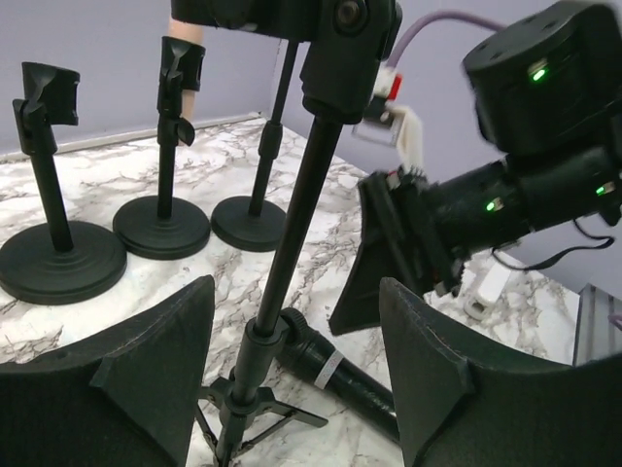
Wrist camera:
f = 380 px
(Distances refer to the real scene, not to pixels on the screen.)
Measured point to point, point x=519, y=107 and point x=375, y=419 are 26.5 cm apart.
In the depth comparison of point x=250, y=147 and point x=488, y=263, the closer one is point x=488, y=263.
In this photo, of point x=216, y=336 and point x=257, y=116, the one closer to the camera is point x=216, y=336.
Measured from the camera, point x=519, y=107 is 20.5 cm away.
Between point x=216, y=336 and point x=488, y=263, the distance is 46.3 cm.
